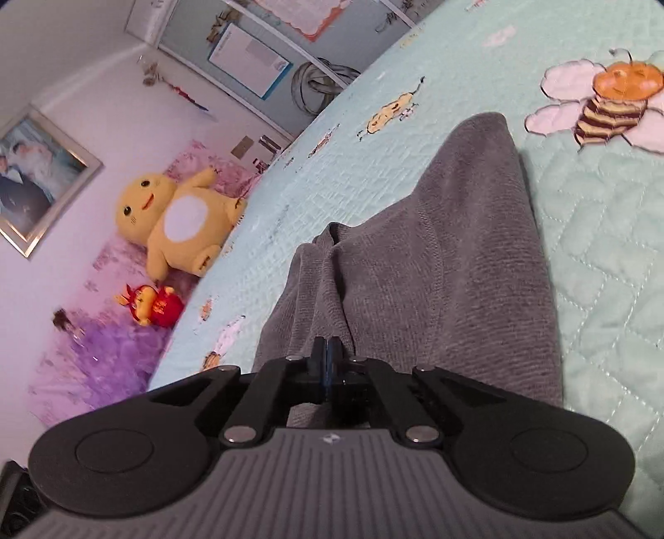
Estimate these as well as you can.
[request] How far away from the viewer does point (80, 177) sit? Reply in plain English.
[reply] Point (80, 177) is at a depth of 126.3 cm.
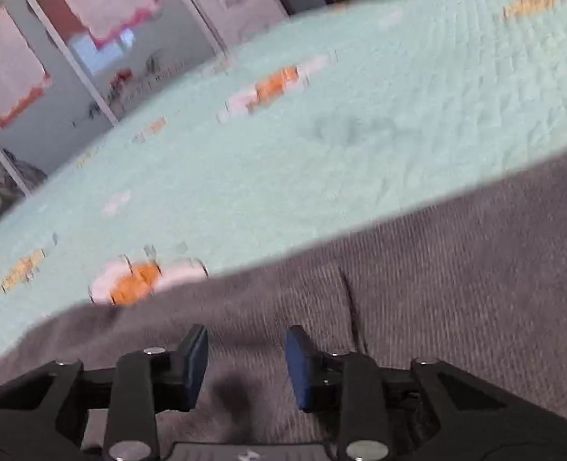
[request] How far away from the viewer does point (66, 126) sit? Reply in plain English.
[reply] Point (66, 126) is at a depth of 191.6 cm.
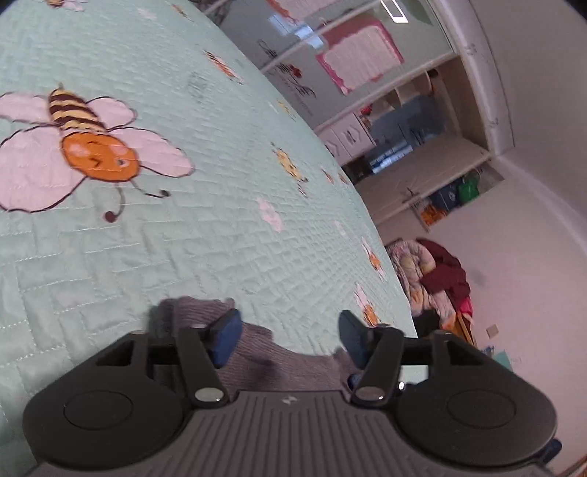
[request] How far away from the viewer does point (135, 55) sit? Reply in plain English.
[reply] Point (135, 55) is at a depth of 24.5 cm.
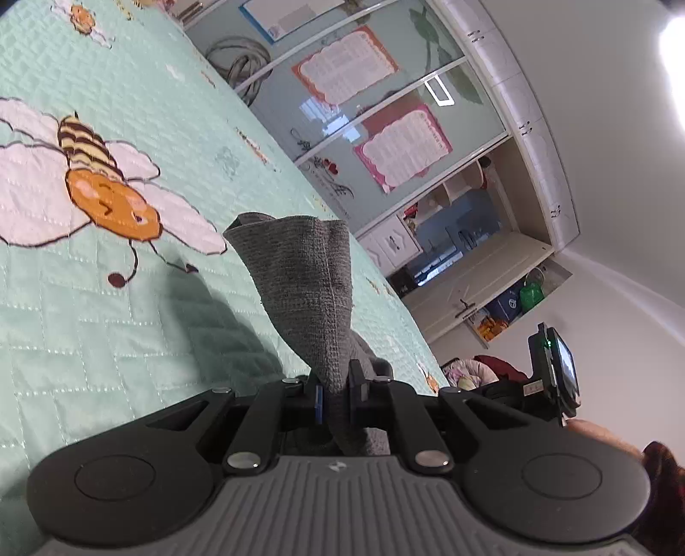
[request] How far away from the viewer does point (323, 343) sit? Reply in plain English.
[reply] Point (323, 343) is at a depth of 11.7 cm.
